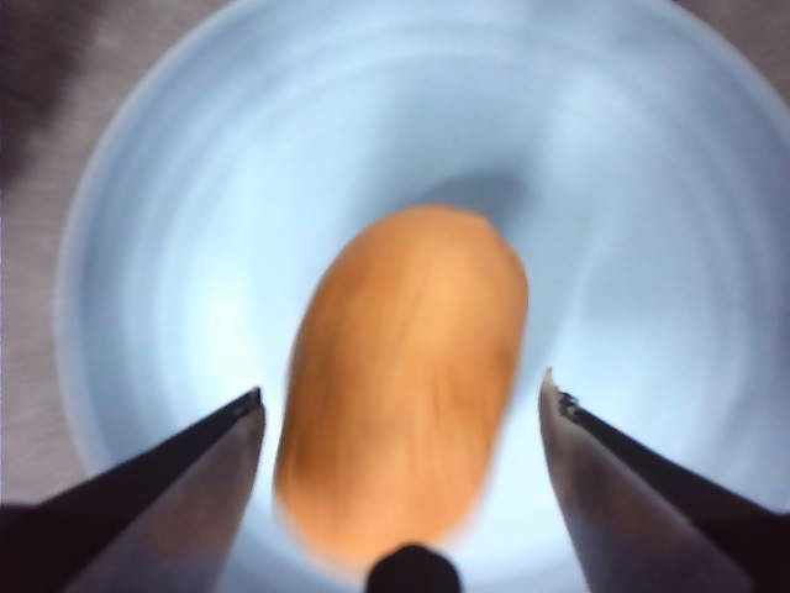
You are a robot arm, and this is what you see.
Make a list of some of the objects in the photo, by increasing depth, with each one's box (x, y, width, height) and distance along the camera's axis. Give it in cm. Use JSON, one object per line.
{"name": "orange potato", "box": [275, 205, 253, 362], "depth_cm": 11.1}
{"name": "light blue bowl", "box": [57, 0, 733, 593], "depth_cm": 14.8}

